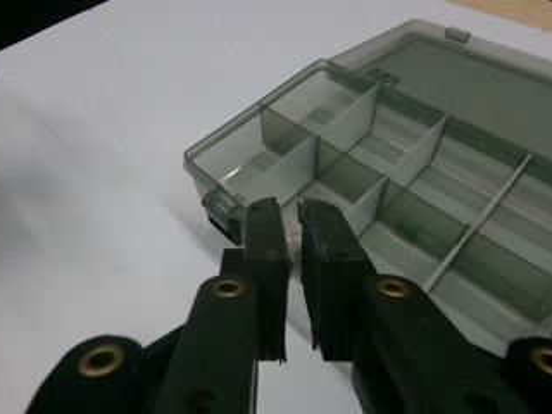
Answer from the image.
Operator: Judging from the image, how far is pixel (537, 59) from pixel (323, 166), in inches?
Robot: 8.2 in
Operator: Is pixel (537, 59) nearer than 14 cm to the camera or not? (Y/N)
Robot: N
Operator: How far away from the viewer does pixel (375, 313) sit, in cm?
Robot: 6.3 cm
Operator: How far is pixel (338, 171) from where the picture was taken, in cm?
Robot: 23.0 cm
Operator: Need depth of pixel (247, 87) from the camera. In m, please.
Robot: 0.322 m
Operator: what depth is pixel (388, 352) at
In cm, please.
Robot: 5.7 cm
